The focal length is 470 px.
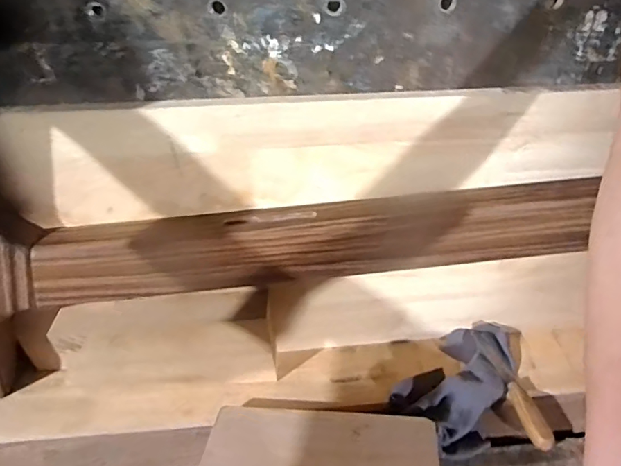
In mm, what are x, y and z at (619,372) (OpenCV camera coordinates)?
(177, 79, 255)

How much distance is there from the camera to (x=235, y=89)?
452 millimetres

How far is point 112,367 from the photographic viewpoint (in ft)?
1.93

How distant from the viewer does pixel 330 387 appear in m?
0.60

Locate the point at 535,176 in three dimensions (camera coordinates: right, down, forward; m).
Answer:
(0.249, -0.063, 0.502)

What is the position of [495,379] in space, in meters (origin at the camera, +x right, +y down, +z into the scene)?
(0.236, 0.187, 0.581)

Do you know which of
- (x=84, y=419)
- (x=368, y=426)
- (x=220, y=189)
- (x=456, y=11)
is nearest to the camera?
(x=456, y=11)

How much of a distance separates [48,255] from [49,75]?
0.18 metres

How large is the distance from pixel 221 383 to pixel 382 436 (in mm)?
215

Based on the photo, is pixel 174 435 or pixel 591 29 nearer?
pixel 591 29

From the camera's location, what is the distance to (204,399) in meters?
0.61

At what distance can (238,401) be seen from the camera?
616 millimetres

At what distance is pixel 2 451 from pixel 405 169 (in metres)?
0.58

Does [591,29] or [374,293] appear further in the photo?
[374,293]

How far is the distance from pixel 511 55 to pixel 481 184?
134 millimetres

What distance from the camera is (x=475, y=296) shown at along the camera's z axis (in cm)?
61.2

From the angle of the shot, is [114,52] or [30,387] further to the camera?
[30,387]

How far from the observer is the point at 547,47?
16.99 inches

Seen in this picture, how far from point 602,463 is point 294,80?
379 millimetres

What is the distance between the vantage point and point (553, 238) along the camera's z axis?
1.605 ft

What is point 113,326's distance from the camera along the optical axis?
56.9 cm

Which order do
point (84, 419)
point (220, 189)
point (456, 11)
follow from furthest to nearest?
1. point (84, 419)
2. point (220, 189)
3. point (456, 11)

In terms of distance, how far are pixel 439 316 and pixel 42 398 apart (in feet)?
1.74
